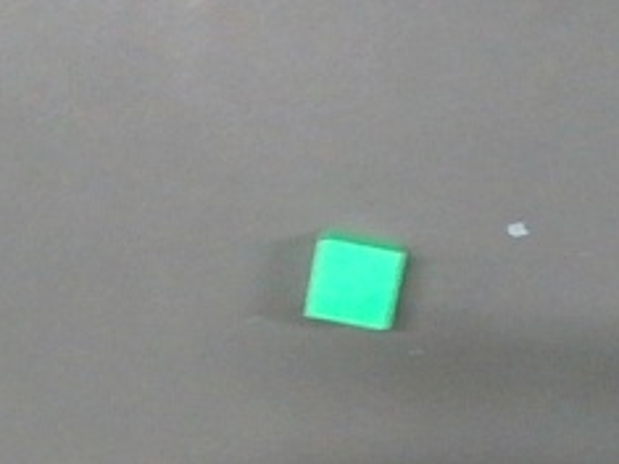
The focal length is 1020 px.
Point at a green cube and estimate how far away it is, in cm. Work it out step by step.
Location: (354, 288)
Endpoints: (312, 273), (400, 289)
Span in the image = √((400 - 312)² + (289 - 273)²) = 89 px
True span ≈ 4.0 cm
Distance = focal length · true span / span in the image = 1020 · 4.0 / 89 = 45.8 cm
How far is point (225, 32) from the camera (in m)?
0.462
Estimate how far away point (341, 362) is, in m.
0.486
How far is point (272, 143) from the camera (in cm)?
47.0
